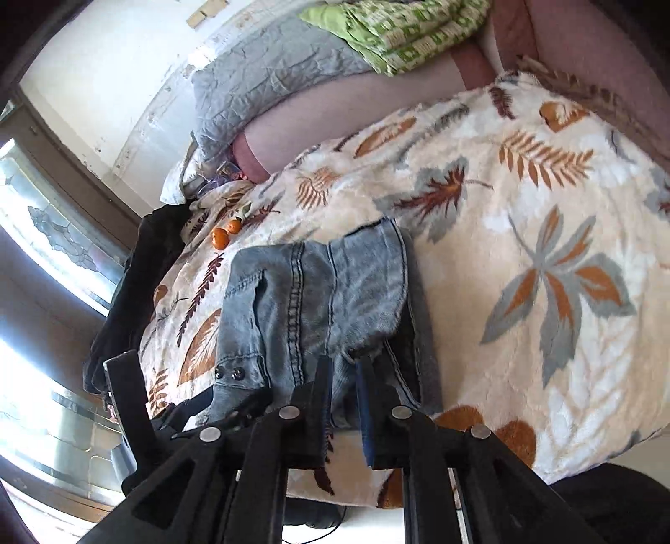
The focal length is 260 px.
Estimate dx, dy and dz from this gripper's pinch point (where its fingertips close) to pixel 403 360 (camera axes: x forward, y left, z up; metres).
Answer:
(0.039, -0.043, -0.009)

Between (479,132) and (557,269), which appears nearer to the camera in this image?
(557,269)

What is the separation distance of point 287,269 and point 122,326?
61.3cm

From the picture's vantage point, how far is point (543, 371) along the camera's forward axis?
0.130 meters

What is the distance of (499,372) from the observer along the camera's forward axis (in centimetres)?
14.8

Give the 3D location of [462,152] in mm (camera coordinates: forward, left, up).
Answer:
(292, -173, 200)

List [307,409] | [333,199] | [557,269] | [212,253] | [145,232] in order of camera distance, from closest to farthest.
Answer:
[307,409]
[557,269]
[333,199]
[212,253]
[145,232]

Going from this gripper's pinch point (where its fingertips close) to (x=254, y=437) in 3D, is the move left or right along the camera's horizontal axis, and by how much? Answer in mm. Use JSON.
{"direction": "left", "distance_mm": 26}

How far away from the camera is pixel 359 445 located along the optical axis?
176 millimetres

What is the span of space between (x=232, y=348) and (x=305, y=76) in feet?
2.119

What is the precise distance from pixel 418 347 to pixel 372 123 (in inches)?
23.80

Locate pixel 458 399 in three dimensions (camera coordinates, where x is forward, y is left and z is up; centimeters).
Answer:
(15.6, -8.3, -7.3)

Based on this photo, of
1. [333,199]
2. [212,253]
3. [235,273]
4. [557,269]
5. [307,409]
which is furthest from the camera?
[212,253]

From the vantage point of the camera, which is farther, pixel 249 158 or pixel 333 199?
pixel 249 158

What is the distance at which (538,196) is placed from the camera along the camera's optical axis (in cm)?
19.7

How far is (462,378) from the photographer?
161mm

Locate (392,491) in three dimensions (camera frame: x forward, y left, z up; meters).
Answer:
(0.148, -0.040, -0.147)

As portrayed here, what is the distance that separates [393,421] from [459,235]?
208mm

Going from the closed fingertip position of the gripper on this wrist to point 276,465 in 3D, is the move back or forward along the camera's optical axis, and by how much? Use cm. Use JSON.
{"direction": "back", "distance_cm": 7.4}

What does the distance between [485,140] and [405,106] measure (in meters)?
0.329

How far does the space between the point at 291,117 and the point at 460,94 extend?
445 millimetres

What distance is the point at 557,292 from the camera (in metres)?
0.147

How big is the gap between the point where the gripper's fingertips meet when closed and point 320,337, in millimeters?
78

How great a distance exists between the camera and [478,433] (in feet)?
0.208

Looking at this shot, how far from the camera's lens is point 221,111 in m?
0.542

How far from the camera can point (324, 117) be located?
552mm
